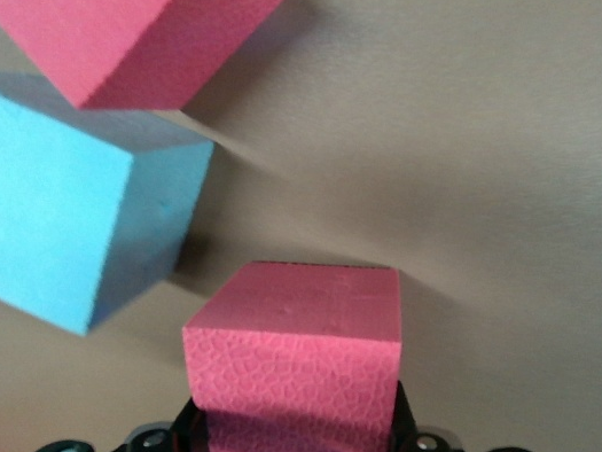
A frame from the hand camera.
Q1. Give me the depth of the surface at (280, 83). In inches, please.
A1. I'd estimate 6.3 inches.

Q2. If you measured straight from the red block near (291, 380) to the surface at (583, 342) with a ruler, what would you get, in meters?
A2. Close to 0.119 meters.

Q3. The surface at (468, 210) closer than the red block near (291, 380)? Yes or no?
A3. no

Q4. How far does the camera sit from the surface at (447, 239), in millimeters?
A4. Its depth is about 162 millimeters.

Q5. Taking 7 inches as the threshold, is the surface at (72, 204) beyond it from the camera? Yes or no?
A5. no

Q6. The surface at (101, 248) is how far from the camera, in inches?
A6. I'd say 4.8 inches.

